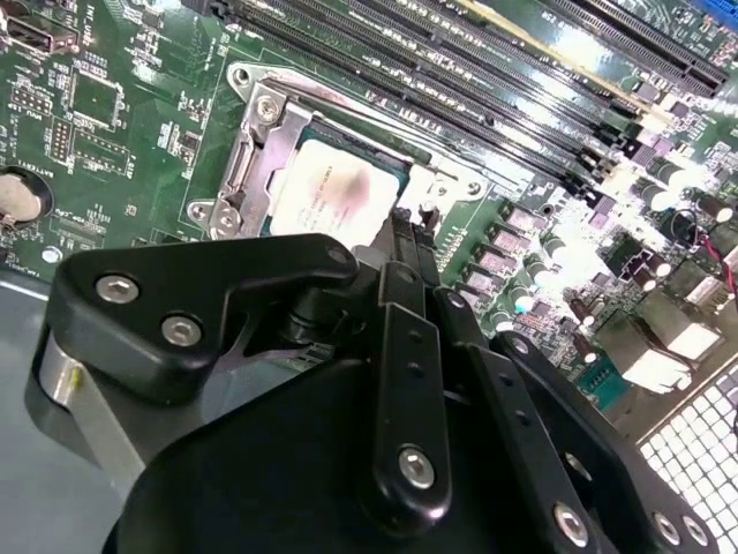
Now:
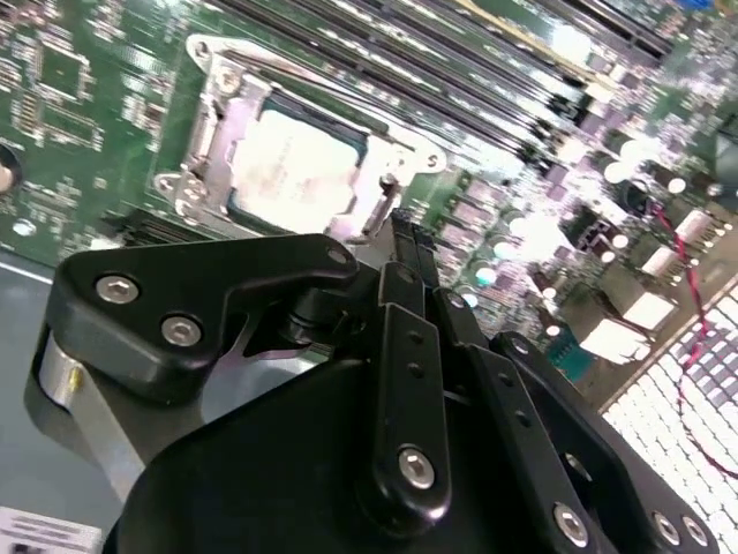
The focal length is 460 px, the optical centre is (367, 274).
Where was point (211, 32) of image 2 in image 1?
[251, 60]
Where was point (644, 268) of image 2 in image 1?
[687, 297]
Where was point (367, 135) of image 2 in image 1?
[409, 164]
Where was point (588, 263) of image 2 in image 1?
[627, 290]
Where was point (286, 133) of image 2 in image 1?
[326, 162]
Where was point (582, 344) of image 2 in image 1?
[625, 375]
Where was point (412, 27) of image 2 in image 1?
[459, 55]
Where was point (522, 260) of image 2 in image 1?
[560, 287]
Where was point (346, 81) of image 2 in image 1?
[389, 109]
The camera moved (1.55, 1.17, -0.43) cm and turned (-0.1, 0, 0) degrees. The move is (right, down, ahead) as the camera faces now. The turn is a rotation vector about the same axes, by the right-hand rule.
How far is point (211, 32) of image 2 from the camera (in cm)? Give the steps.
Match in image 1: (251, 60)
Lens distortion: small
With the camera's turn undone = (251, 60) rotated by (0.1, 0, 0) degrees = (251, 59)
Parallax in x = 251 - 211 = 40 px
Pixels from centre = 251 - 367 = -116 px
Depth = (focal length × move right - pixels from centre × move ahead) / parallax = (460 × 1.55 - (-116) × (-0.43)) / 40 = (713 - 49.88) / 40 = 663.12 / 40 = 16.6 cm
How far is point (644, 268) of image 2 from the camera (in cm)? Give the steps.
Match in image 1: (687, 297)
Lens distortion: small
With the camera's turn undone = (687, 297) rotated by (0.1, 0, 0) degrees = (687, 296)
Parallax in x = 687 - 644 = 43 px
Pixels from centre = 687 - 367 = 320 px
Depth = (focal length × move right - pixels from centre × move ahead) / parallax = (460 × 1.55 - 320 × (-0.43)) / 43 = (713 - (-137.6)) / 43 = 850.6 / 43 = 19.8 cm
